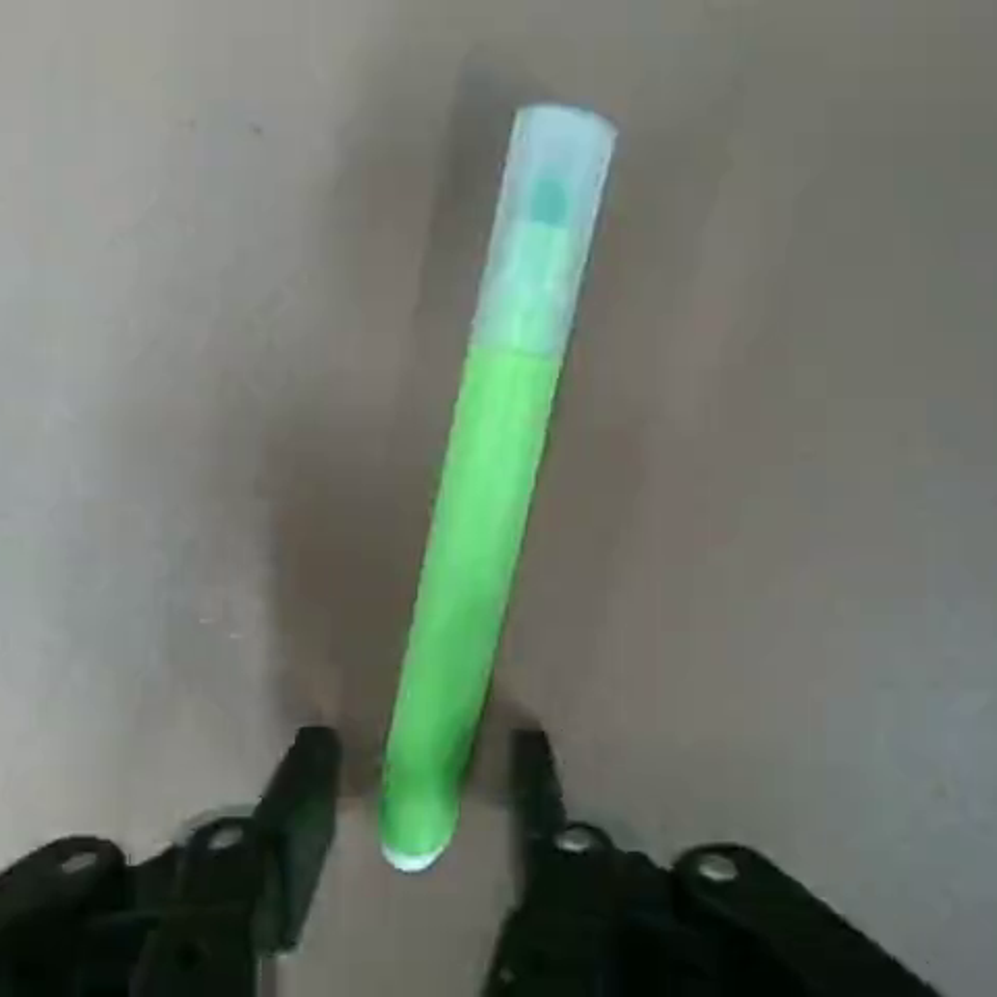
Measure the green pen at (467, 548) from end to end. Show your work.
Actual size ≈ 13.2 cm
Opposite edges: (394, 865), (570, 108)
Size in the image = √((570 - 394)² + (865 - 108)²) = 777 px
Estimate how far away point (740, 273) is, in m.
0.130
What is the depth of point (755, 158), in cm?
12.5
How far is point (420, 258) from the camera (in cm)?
13.1
